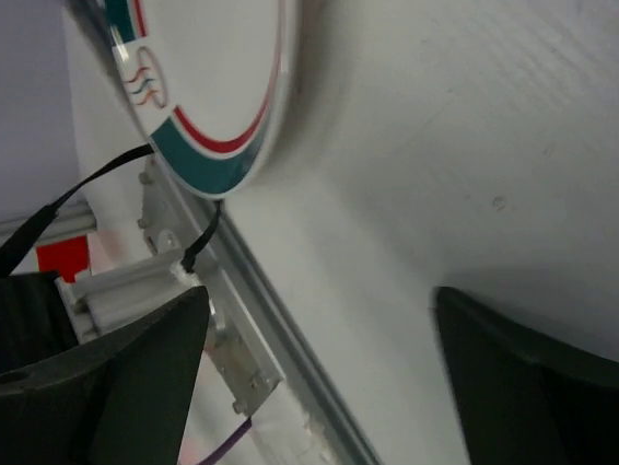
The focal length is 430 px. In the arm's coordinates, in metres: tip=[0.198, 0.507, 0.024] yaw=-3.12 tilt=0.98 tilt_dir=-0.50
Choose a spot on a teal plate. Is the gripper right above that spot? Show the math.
Teal plate: pixel (207, 64)
Spot straight below the gripper: (386, 270)
Gap right in the picture ≈ -0.125 m
Gap up in the picture ≈ 0.072 m
Picture right, in the arm's axes = (cos(yaw), sin(yaw)) = (cos(-3.12), sin(-3.12)) = (-1.000, -0.022)
Picture up, in the arm's axes = (-sin(yaw), cos(yaw)) = (0.022, -1.000)
Move = gap right × picture right + gap up × picture up = -0.125 × (-1.000, -0.022) + 0.072 × (0.022, -1.000) = (0.127, -0.069) m
New position = tip + move = (0.198, 0.507) + (0.127, -0.069) = (0.325, 0.438) m
Distance to move = √(0.127² + (-0.069)²) = 0.145 m
Lined up (within 0.02 m)? 0.145 ≥ 0.02, so no
